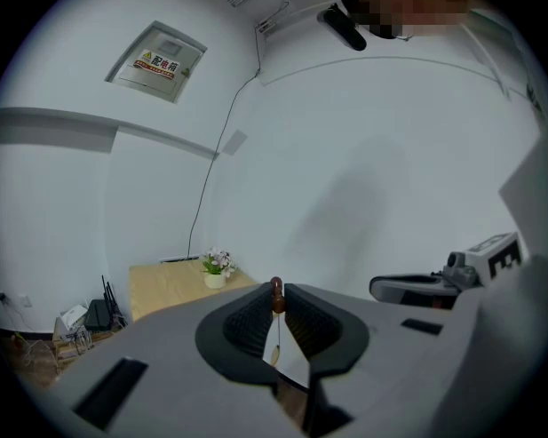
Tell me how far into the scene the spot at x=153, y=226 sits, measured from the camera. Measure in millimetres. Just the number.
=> 638
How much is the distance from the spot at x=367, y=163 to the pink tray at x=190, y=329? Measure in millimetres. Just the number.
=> pink tray not visible
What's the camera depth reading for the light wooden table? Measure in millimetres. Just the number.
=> 445
